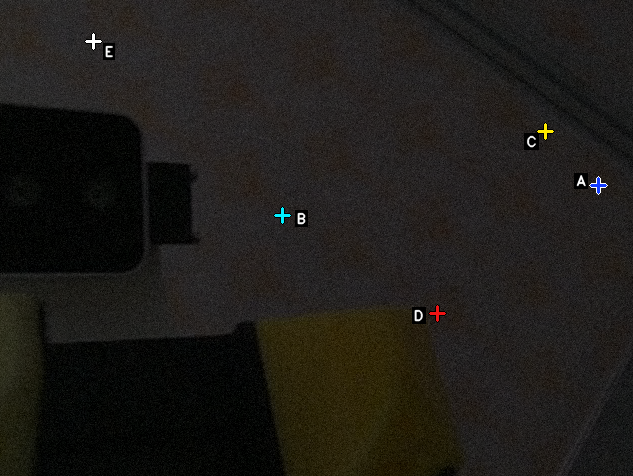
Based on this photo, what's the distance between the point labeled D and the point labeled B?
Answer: 18.5 cm or so.
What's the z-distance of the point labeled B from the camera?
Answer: Roughly 77.6 cm from the viewpoint.
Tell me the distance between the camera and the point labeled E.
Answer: 75.9 cm or so.
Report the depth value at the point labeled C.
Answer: Close to 82.3 cm.
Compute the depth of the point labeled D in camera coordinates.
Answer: The point labeled D sits about 79.4 cm away.
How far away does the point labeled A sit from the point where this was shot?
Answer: Roughly 82.8 cm from the viewpoint.
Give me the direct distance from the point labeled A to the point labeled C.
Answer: Close to 8.1 cm.
